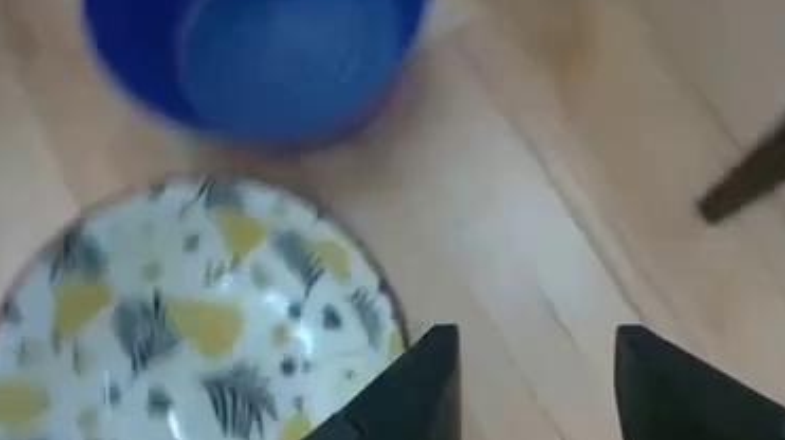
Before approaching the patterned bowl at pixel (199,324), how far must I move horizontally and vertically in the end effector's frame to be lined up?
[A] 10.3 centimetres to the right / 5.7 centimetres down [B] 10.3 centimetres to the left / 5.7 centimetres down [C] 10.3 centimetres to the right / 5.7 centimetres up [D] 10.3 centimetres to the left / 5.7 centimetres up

B

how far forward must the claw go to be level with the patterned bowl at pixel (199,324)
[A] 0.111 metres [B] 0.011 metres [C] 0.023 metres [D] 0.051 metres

A

